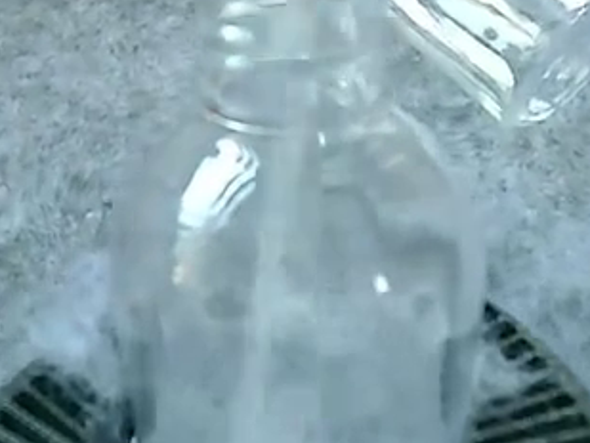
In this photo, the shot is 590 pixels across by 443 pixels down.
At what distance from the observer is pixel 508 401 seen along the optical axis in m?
0.11

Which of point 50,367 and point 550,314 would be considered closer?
point 50,367

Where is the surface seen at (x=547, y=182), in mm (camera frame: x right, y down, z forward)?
(65, -10, 233)

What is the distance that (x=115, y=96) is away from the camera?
0.24 meters

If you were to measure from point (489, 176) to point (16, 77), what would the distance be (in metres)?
0.13

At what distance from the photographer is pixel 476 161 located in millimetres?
235

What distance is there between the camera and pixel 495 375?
110 mm

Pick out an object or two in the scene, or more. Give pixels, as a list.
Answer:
- clear bottle (300, 258)

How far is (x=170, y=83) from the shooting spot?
24.3cm

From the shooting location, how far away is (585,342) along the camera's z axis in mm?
209

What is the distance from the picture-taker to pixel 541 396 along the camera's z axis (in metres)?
0.10

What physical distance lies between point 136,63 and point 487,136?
10.0cm

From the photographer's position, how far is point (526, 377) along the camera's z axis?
0.356 ft

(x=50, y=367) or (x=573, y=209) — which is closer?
(x=50, y=367)

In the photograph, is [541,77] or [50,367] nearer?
[50,367]

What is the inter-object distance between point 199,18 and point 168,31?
0.01 metres

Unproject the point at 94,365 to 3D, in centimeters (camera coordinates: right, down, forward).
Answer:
(-2.7, 1.9, 11.4)
